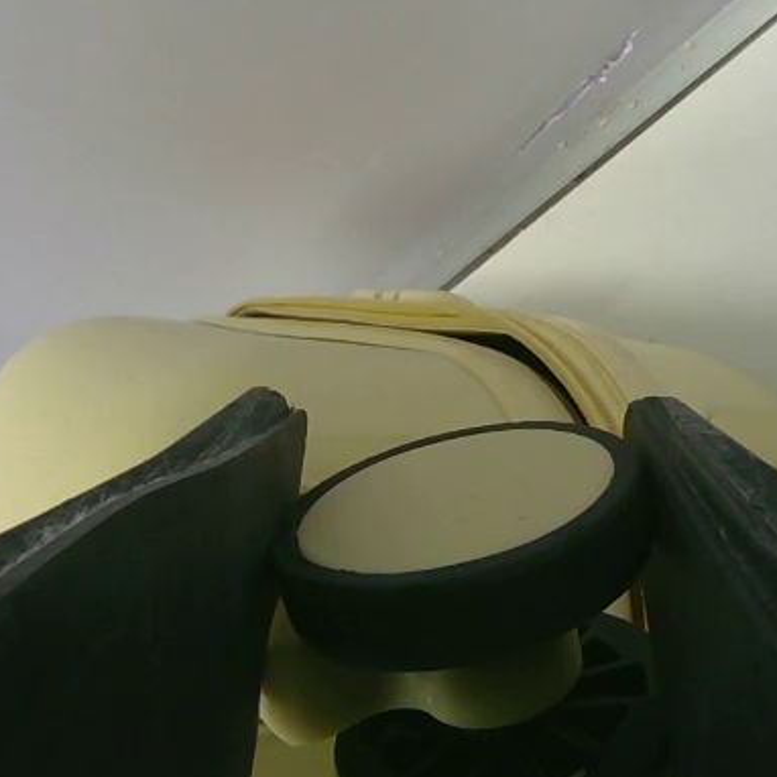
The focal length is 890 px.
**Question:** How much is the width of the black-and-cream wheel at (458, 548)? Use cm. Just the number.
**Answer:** 4.7

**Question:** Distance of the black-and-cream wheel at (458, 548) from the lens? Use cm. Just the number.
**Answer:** 10.5

